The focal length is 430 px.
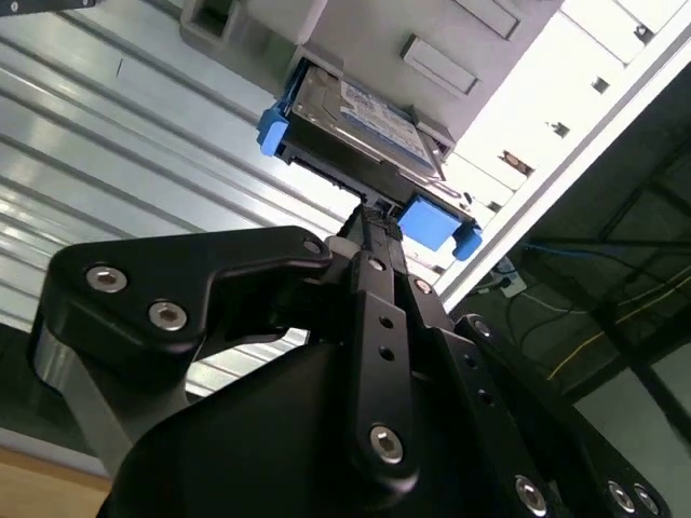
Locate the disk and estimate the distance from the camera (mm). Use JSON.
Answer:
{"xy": [368, 119], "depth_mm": 236}

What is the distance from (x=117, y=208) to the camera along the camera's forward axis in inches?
15.02

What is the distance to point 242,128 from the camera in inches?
13.45

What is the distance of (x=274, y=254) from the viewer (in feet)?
0.331

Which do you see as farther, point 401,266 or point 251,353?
point 251,353

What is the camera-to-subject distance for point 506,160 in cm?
35.6

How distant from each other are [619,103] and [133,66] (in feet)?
1.218

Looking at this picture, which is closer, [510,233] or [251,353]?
[510,233]

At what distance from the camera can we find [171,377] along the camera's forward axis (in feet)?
0.231

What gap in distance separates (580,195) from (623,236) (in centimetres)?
21.1

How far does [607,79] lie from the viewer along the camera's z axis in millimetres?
319

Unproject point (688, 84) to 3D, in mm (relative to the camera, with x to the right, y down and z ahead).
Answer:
(875, -438, 1075)

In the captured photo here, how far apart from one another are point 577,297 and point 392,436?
1.584 meters

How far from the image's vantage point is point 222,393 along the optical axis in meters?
0.069

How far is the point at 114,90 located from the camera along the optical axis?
0.325 m

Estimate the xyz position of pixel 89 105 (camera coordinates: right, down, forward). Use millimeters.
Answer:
(-199, -119, 332)

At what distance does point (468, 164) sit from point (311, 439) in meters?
0.328

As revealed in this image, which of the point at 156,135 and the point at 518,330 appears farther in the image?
the point at 518,330
